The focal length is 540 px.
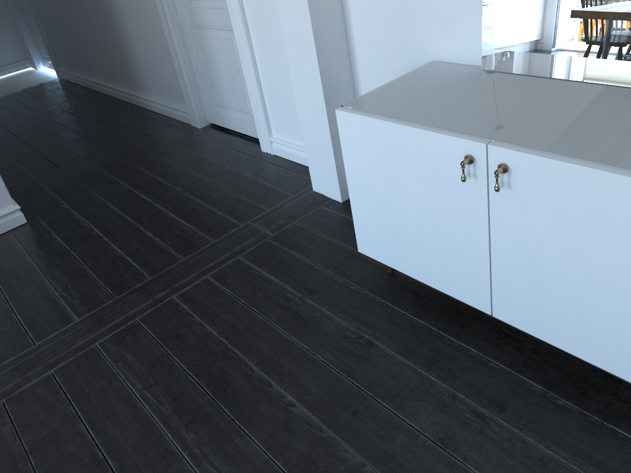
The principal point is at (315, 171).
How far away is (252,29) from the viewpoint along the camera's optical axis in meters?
3.07

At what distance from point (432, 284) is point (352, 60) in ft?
3.79

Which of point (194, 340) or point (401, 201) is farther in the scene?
point (194, 340)

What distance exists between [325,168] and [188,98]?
1.69 m

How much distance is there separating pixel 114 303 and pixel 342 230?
105 centimetres

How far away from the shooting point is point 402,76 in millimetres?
6785

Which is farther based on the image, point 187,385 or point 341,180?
point 341,180

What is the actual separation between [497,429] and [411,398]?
26 cm

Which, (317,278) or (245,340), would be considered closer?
(245,340)

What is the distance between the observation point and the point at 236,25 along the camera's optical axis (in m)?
3.12

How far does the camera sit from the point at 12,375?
2.04 meters

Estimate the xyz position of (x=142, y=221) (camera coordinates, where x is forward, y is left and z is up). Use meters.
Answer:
(2.95, 0.94, -0.27)

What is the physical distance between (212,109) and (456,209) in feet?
8.77

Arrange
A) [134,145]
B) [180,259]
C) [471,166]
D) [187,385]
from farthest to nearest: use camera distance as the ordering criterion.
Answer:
[134,145] > [180,259] > [187,385] > [471,166]

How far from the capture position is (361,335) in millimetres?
1923

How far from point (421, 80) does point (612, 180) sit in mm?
5909

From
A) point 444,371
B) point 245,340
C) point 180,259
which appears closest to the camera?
point 444,371

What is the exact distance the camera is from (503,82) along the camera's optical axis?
7500 mm

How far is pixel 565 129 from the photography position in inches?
315

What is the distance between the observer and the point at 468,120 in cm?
771

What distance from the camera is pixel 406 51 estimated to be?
228cm

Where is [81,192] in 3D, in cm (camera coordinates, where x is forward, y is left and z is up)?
(343, 148, -13)

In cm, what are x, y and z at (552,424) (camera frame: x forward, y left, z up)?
(150, -66, -70)
